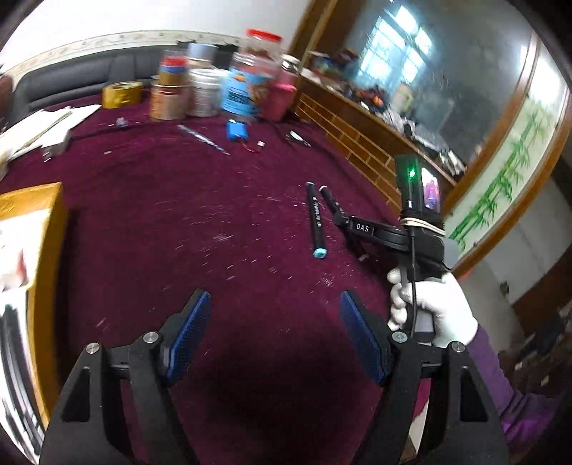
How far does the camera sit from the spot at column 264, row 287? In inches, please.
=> 8.3 in
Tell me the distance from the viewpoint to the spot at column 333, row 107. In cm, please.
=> 102.4 cm
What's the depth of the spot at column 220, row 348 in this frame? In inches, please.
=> 6.2 in
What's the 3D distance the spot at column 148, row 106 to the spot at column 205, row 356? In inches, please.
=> 21.1 in
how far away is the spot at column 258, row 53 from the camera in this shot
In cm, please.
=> 35.0 cm
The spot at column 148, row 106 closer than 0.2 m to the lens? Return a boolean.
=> False
